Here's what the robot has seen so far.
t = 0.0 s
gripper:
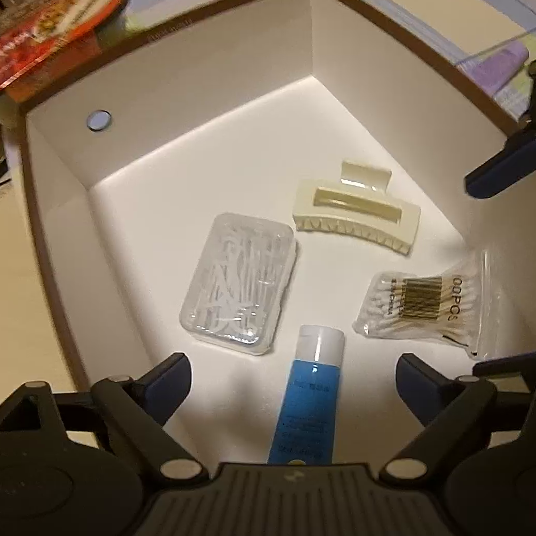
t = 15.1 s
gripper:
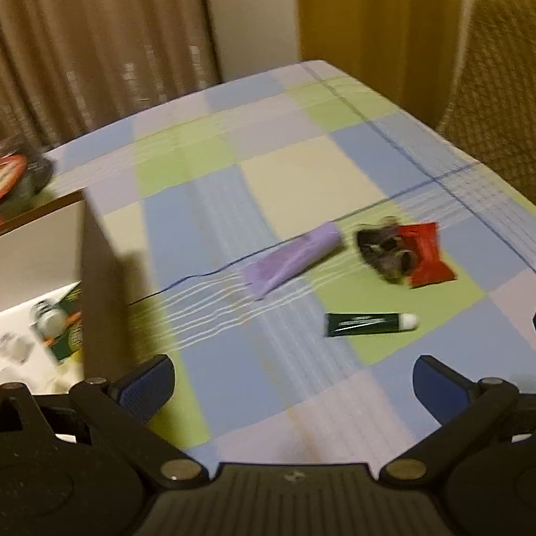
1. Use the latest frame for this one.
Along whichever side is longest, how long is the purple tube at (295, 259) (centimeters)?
10.9 centimeters, roughly.
